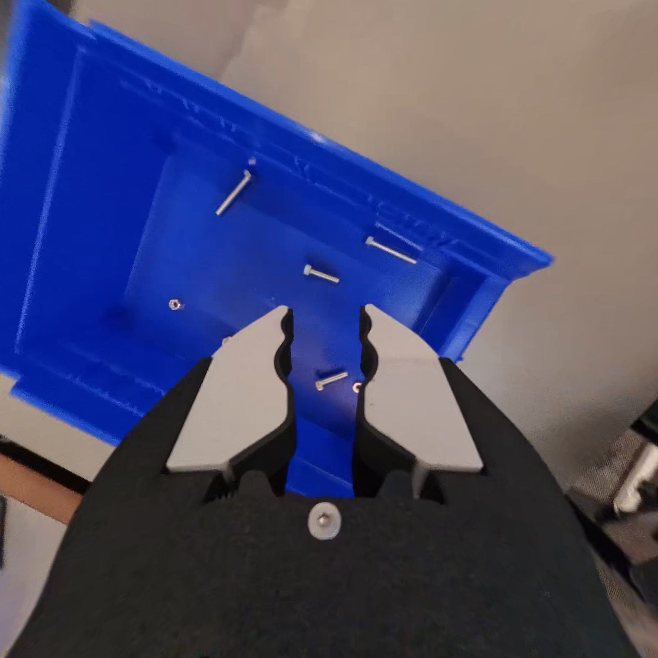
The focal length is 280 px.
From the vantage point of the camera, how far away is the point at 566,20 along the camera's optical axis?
7.49 inches

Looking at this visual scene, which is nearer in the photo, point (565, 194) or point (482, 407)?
point (482, 407)

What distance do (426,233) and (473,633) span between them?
0.167 metres

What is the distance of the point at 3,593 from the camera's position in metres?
0.336

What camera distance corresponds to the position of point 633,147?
201mm

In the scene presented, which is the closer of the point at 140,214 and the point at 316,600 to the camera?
the point at 316,600

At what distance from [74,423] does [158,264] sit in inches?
5.57

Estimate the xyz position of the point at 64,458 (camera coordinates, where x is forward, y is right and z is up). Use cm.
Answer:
(31.5, -30.2, -14.8)

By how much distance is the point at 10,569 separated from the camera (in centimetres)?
32.4

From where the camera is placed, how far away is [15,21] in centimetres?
13.1

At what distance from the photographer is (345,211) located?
0.207 m

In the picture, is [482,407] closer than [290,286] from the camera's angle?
Yes

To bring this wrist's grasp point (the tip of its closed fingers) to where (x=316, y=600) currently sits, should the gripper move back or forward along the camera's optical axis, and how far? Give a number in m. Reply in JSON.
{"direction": "back", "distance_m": 0.103}

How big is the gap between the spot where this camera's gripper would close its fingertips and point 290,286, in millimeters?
112

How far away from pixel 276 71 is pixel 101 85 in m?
0.120

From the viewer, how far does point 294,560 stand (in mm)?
44

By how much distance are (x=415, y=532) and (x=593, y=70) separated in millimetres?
313

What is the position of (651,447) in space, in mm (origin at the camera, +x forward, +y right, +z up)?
(976, 1141, -418)

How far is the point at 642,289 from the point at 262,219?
12.38 inches

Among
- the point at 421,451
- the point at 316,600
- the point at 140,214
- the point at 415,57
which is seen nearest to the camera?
the point at 316,600

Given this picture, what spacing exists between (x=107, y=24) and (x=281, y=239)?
213 millimetres

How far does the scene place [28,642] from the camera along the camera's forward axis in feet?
0.131

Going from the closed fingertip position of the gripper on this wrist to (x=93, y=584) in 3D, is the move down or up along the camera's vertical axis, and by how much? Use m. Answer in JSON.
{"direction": "down", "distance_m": 0.051}

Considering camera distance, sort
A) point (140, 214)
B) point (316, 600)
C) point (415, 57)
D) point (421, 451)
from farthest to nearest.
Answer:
1. point (140, 214)
2. point (415, 57)
3. point (421, 451)
4. point (316, 600)

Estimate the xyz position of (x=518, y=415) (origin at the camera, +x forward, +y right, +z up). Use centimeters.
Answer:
(25.3, 17.4, -8.0)

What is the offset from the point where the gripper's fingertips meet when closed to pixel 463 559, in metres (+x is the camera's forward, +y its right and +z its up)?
(-0.099, 0.023, -0.047)

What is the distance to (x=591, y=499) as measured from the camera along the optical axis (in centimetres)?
109.9
